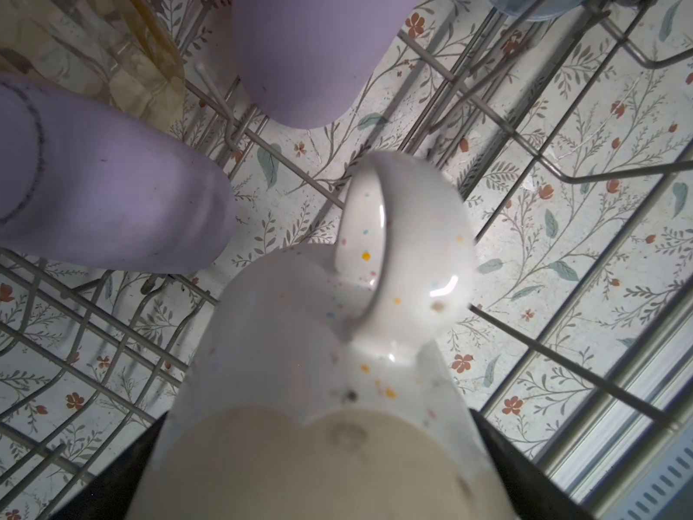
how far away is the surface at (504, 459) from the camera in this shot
7.6 centimeters, roughly.
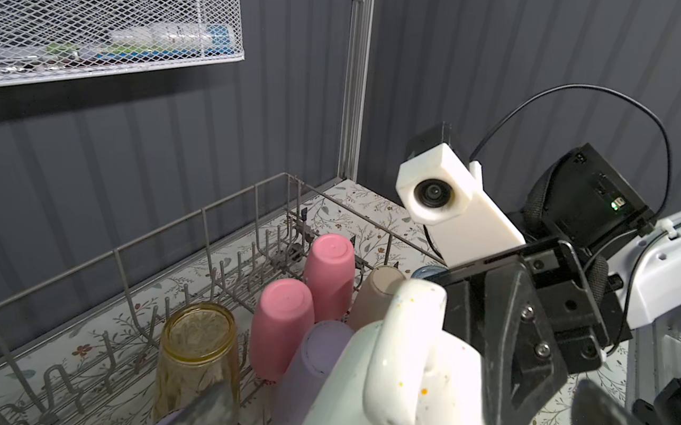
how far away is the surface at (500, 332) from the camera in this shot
15.8 centimeters, roughly.
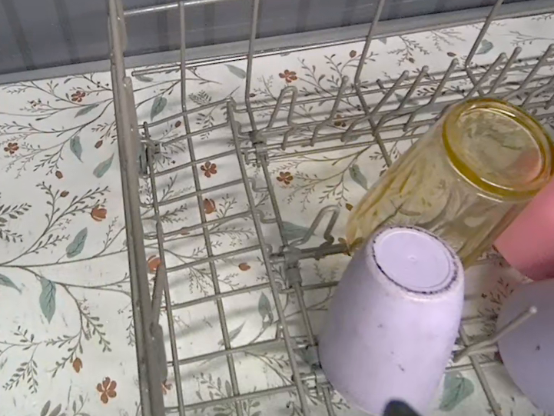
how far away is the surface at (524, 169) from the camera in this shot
32.9 centimeters, roughly.
